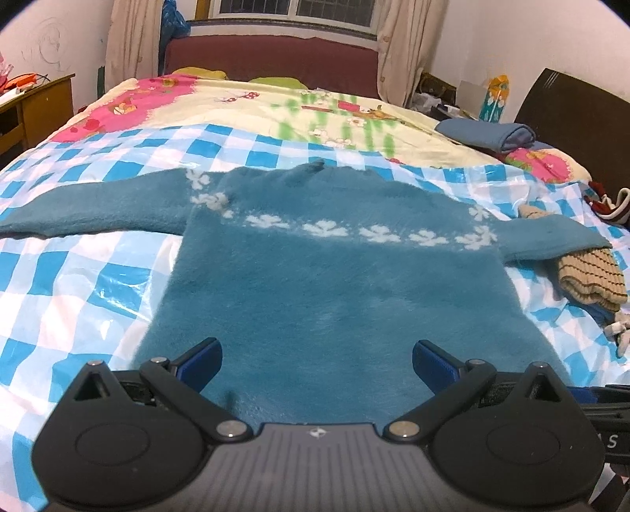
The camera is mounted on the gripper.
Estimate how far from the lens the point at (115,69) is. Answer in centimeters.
131.4 cm or so.
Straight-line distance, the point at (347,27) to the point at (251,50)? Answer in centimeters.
Roughly 72.8 cm in a straight line.
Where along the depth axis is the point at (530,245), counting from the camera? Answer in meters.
Around 0.374 m.
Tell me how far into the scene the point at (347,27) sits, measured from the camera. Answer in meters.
That's 1.591 m.
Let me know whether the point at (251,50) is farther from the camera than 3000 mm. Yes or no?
No.
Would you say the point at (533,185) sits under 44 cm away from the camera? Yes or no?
No.
